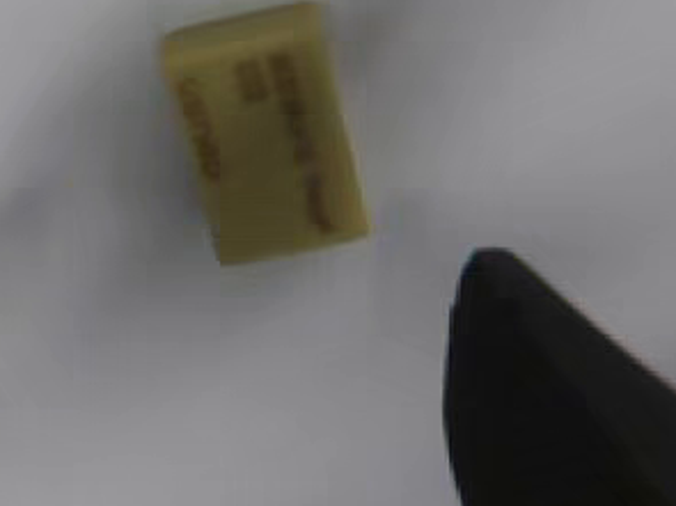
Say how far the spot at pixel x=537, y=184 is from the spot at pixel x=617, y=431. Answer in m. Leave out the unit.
0.073
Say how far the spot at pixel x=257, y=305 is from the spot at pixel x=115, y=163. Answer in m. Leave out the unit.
0.030
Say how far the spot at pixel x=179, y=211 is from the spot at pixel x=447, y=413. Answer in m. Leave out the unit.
0.050
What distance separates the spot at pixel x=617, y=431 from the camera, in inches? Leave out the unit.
3.5
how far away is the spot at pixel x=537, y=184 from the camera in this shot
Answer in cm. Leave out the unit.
15.8
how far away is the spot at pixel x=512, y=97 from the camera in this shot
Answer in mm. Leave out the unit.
150
